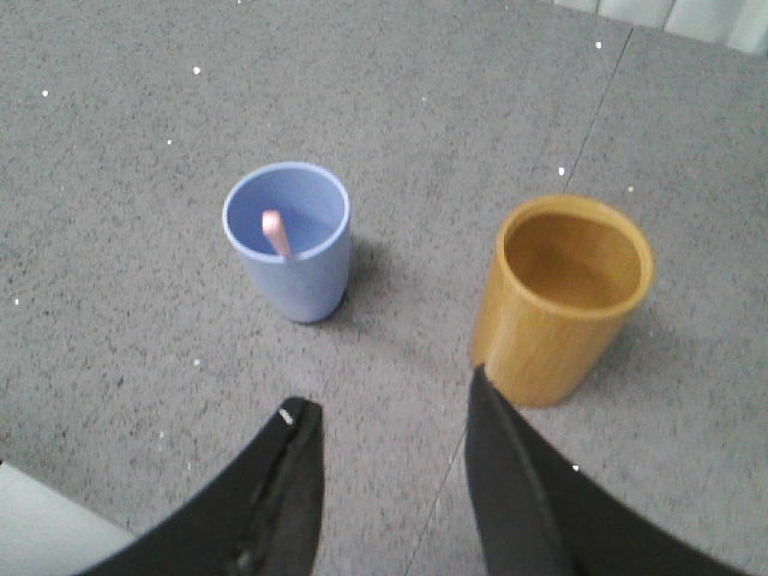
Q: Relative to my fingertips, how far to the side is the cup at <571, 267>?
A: To line the gripper up with the cup at <571, 267>, it needs to move 11.5 cm to the right.
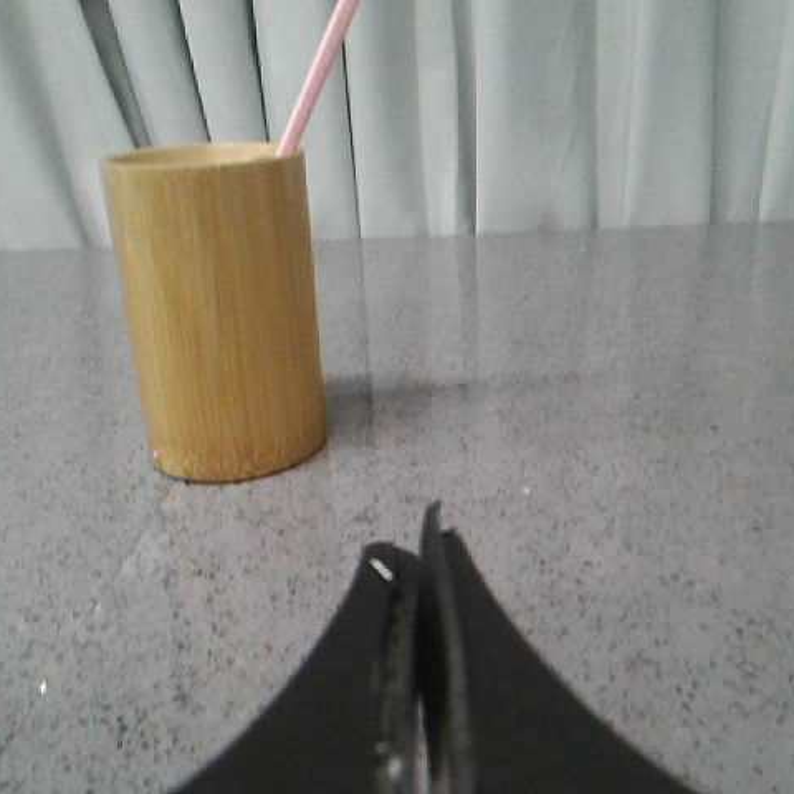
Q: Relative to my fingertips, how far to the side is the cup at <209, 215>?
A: To line the gripper up with the cup at <209, 215>, it needs to move 7.6 cm to the left.
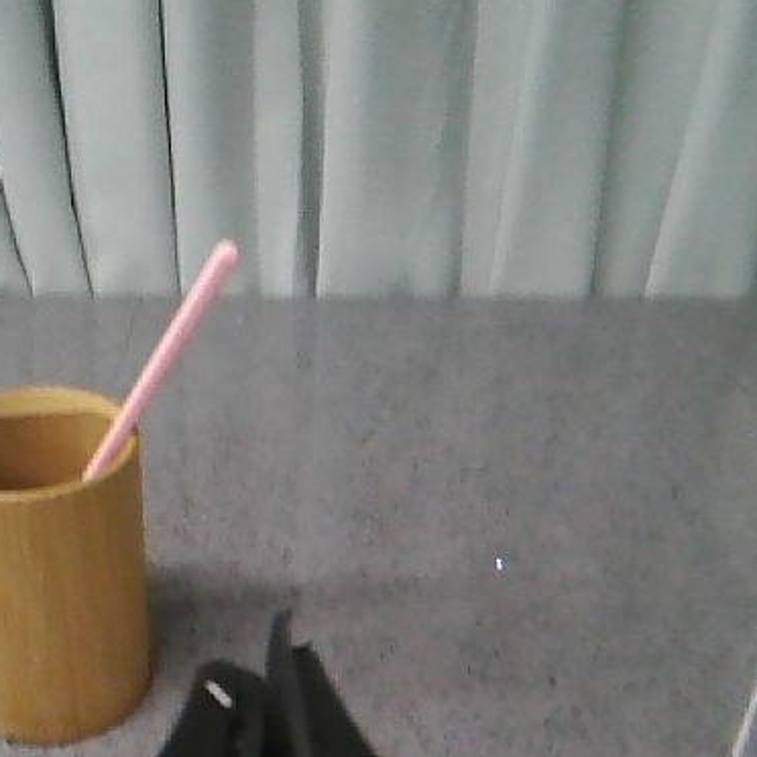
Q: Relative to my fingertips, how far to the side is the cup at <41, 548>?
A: To line the gripper up with the cup at <41, 548>, it needs to move 7.6 cm to the left.
